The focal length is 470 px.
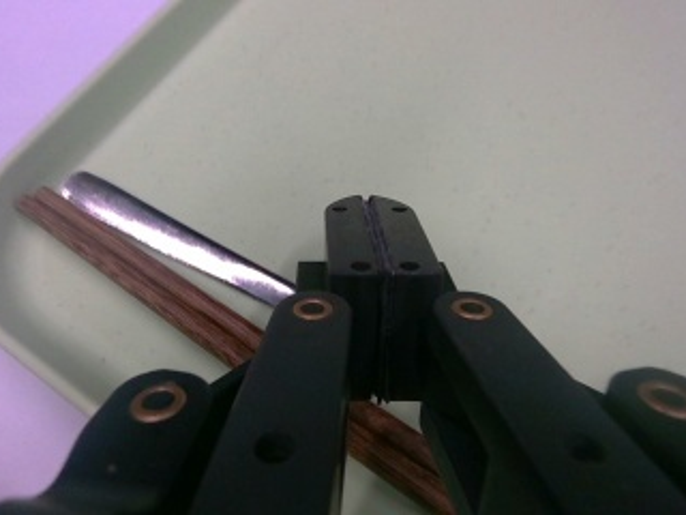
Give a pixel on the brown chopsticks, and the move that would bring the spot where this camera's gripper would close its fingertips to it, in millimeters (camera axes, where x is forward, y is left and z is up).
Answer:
[151,290], offset (5, 50, -13)

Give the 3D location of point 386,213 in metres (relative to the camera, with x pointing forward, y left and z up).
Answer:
(0.102, -0.010, 0.010)

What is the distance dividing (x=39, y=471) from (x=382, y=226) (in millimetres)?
95

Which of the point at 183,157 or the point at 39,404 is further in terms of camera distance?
the point at 183,157

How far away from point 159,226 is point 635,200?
13.0 cm

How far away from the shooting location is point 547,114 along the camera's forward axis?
0.460 feet

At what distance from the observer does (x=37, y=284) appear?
119mm

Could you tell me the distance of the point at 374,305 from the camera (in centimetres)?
8.4

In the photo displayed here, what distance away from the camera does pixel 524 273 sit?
0.119 m

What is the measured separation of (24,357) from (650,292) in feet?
0.493

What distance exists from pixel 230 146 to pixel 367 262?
7.1cm

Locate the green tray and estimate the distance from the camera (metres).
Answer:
[569,138], 0.137 metres

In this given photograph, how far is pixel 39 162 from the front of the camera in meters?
0.124

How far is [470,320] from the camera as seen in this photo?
0.074 m

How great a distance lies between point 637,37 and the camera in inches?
6.04

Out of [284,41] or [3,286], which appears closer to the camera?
[3,286]

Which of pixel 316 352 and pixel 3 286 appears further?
pixel 3 286

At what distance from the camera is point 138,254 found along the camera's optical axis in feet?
0.386

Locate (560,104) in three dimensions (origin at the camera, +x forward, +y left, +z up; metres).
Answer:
(0.142, -0.066, 0.047)
